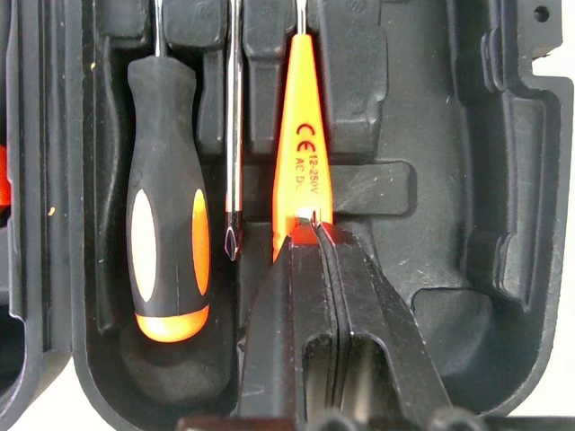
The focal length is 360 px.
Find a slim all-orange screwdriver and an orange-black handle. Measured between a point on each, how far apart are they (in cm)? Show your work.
Slim all-orange screwdriver: at (305, 153), depth: about 10.3 cm
Orange-black handle: at (165, 241), depth: about 9.6 cm
Difference across the image: about 4.5 cm
Depth difference = 10.3 - 9.6 = 0.7 cm
Total distance = sqrt(difference across the image^2 + depth difference^2) = sqrt(4.5^2 + 0.7^2) = 4.6 cm
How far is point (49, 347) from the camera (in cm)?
9.0
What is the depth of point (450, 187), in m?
0.120
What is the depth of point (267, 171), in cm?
11.6
